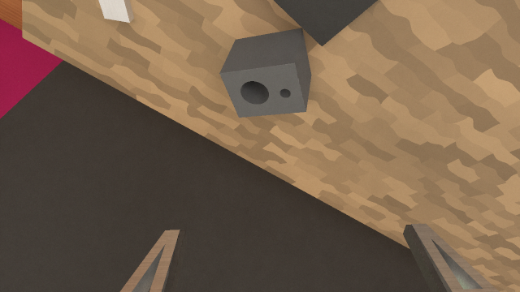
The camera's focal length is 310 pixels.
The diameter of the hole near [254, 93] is 3.0 cm.
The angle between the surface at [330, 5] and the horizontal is 0°.
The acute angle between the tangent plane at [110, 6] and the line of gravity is 90°.
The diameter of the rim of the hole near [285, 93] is 1.1 cm.
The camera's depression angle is 40°.
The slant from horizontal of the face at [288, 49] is 90°.
